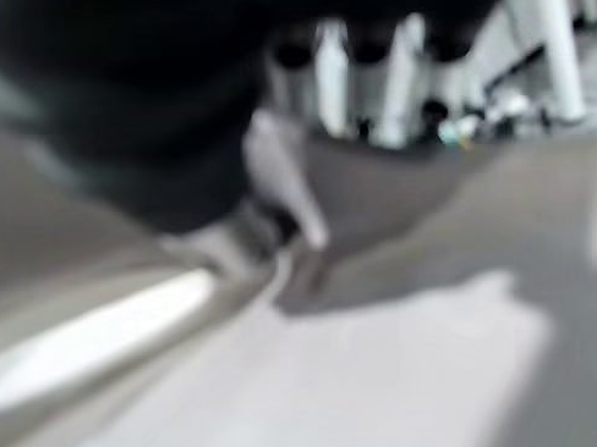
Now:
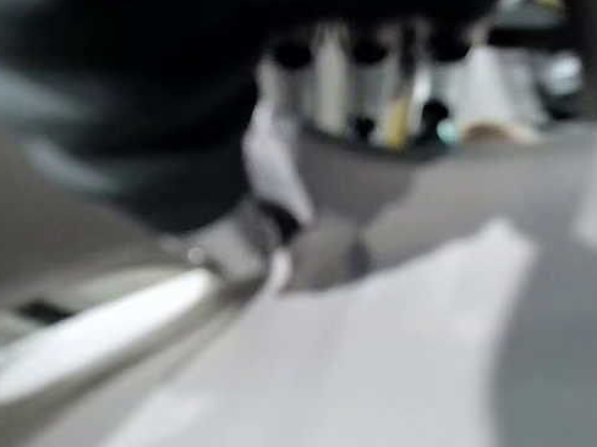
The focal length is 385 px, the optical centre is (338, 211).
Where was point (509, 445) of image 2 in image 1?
out of view
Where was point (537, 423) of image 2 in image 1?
out of view
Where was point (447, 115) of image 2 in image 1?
on the gripper
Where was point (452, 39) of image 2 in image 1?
on the gripper
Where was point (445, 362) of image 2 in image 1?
out of view
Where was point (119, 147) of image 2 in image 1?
on the gripper
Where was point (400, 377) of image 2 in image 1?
out of view
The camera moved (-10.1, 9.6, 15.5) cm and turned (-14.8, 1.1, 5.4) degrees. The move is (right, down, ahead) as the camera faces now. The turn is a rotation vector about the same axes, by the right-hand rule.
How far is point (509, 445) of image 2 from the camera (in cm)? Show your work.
In image 1: out of view, so can't triangulate
Depth ~ 7.4 cm
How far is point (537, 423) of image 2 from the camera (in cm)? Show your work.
In image 1: out of view, so can't triangulate
Depth ~ 7.6 cm
